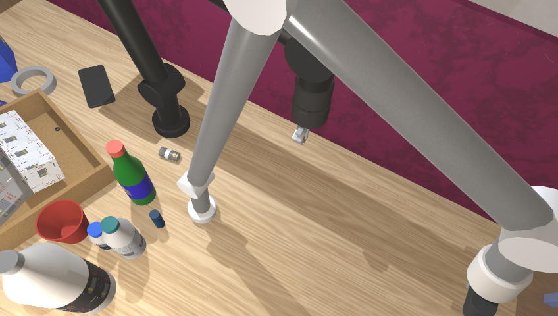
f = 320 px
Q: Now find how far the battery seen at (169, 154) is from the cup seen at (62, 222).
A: 27.8 cm
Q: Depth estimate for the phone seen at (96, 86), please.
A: 92.4 cm
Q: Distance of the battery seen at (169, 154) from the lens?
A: 83.2 cm
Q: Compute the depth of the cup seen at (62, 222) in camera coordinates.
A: 72.8 cm
